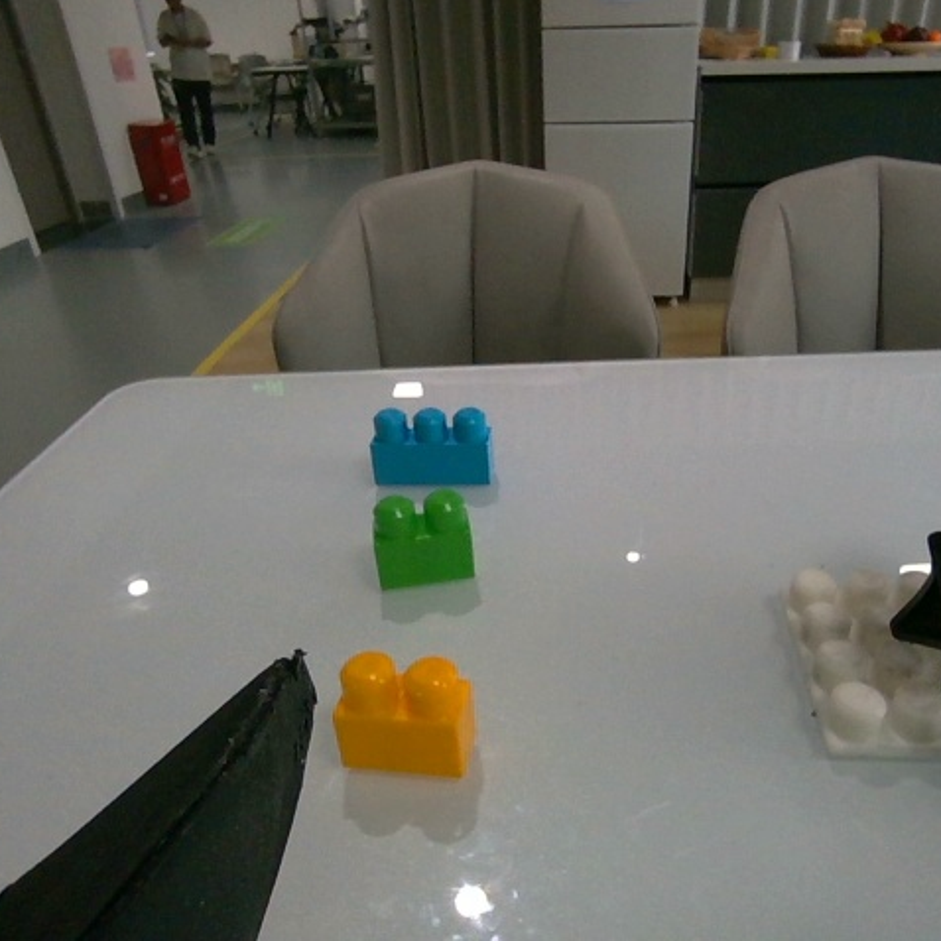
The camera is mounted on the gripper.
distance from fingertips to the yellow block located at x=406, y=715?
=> roughly 303 mm
